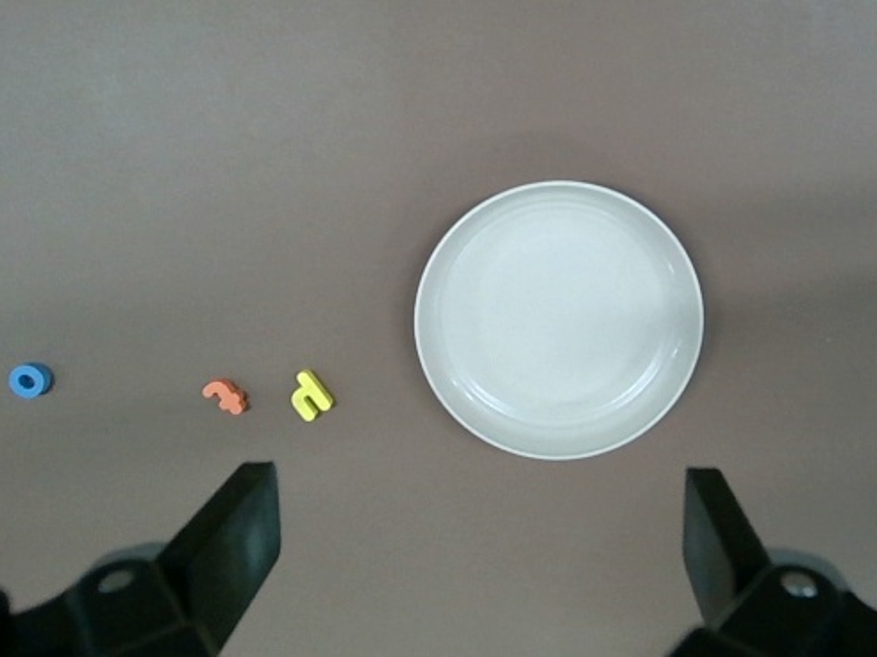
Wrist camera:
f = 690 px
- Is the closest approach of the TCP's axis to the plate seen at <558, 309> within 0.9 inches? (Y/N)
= N
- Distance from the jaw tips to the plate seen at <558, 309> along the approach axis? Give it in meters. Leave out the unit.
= 0.326
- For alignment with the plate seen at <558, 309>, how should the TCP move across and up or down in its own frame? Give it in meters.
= 0.032 to the right, 0.034 down
